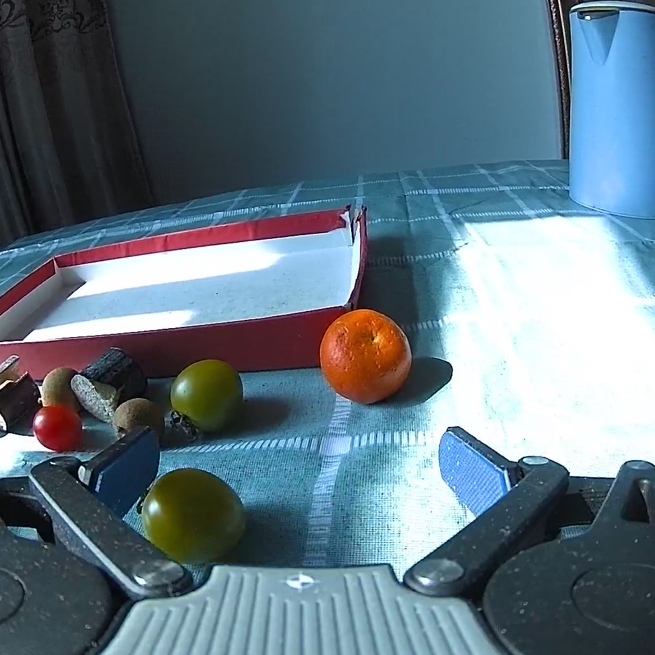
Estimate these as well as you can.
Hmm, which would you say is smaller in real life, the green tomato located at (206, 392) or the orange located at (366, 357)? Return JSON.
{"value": "green tomato"}
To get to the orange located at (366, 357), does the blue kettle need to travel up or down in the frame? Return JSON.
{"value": "down"}
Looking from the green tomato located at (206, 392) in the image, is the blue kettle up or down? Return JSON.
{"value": "up"}
